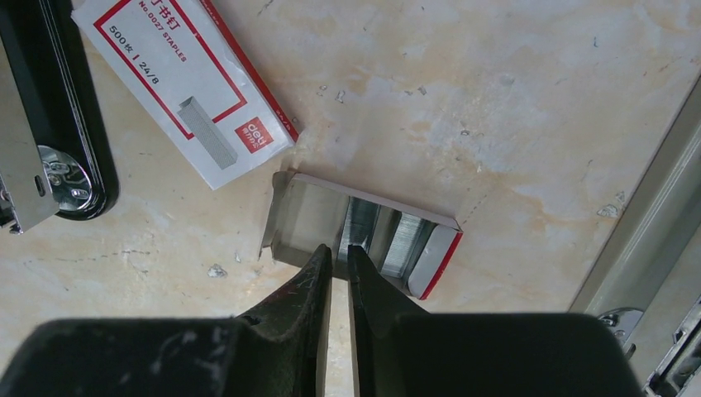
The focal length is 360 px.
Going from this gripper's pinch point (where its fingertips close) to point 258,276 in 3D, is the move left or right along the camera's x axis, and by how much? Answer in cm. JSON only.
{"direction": "left", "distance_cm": 4.0}

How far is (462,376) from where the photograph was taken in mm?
30

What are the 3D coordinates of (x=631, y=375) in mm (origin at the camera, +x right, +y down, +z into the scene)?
(24, 15, 31)

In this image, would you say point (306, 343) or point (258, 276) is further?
point (258, 276)

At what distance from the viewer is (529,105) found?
0.123 meters

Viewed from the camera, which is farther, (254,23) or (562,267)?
(562,267)

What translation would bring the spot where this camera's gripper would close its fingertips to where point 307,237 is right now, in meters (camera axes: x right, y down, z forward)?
(-0.014, -0.005, 0.003)

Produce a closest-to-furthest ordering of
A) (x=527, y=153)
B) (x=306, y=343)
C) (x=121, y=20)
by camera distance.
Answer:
1. (x=306, y=343)
2. (x=121, y=20)
3. (x=527, y=153)

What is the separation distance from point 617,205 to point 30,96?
0.219m

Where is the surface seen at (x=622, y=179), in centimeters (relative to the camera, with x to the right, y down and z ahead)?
(10.3, -0.8, 13.4)

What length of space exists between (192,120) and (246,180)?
0.107 ft

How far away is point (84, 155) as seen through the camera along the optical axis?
0.444 feet

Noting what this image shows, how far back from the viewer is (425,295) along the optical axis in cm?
15.4

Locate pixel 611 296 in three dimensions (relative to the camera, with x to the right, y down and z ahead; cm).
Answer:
(11.0, 4.0, 15.0)

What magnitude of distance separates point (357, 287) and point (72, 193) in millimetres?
124

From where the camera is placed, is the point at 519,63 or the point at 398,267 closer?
the point at 519,63

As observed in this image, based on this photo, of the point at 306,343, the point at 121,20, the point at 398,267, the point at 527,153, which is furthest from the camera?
the point at 398,267

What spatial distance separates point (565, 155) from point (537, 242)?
0.128ft

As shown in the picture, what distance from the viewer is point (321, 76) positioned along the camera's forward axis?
0.123 meters

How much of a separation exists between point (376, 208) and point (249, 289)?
78mm

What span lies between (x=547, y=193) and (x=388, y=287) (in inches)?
3.30

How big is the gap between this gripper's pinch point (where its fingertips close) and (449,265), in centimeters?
4.9

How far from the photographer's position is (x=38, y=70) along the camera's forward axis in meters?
0.117

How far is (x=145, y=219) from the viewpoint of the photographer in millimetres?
157

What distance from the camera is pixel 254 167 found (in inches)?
5.08

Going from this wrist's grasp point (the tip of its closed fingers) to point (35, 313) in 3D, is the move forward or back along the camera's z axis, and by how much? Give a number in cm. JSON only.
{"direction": "forward", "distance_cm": 4.3}

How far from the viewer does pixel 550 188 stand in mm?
137
